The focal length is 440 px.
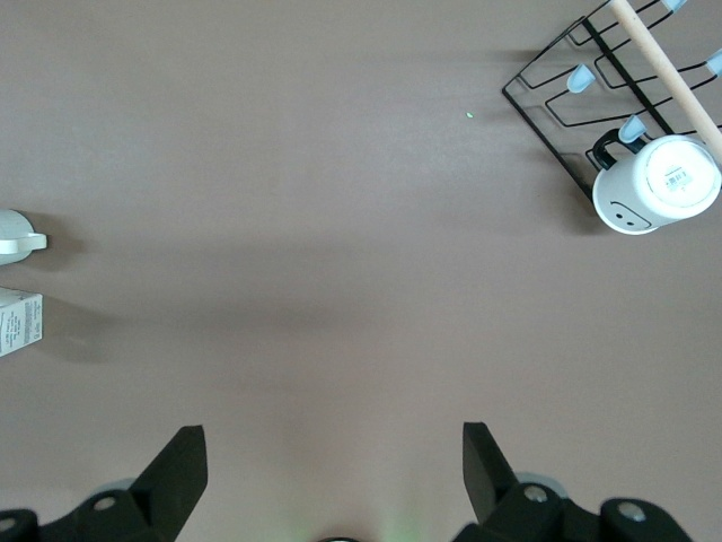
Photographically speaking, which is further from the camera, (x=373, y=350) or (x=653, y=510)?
(x=373, y=350)

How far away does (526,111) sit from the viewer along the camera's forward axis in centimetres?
57.4

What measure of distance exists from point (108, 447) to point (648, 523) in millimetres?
792

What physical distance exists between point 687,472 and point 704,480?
2.9 centimetres

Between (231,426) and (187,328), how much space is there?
0.169 metres

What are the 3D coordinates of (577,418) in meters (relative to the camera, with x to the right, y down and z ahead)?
(0.323, 0.221, 0.657)

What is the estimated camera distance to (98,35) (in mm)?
568

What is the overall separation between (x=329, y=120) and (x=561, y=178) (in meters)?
0.322

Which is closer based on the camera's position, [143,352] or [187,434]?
[187,434]

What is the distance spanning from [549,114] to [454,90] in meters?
0.131

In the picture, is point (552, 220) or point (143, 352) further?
point (143, 352)

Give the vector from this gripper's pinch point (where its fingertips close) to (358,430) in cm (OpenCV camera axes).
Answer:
(0.2, 18.4, 50.8)

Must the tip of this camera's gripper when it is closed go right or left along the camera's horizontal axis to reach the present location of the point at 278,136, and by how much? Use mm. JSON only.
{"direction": "left", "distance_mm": 105}

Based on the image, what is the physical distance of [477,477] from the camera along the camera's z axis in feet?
0.421

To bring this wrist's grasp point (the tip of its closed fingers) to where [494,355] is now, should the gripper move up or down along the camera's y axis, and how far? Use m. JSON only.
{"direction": "down", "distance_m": 0.061}

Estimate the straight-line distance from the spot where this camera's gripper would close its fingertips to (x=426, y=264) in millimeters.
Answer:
471

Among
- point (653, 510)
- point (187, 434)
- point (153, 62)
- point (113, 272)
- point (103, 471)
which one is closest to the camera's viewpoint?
point (653, 510)

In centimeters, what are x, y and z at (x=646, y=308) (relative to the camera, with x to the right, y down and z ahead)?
(40.7, 5.2, 62.1)

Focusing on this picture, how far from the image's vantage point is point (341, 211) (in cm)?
60.6

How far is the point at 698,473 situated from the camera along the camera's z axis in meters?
0.669

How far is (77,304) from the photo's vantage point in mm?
645

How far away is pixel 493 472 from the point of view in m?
0.115

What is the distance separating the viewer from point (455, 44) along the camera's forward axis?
1.831 feet

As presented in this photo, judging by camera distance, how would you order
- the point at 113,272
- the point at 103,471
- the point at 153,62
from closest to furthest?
the point at 153,62 < the point at 113,272 < the point at 103,471

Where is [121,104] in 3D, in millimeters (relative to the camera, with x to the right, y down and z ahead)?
(-328, -228, 585)

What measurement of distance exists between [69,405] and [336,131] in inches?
23.22

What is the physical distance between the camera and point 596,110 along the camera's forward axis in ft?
1.870
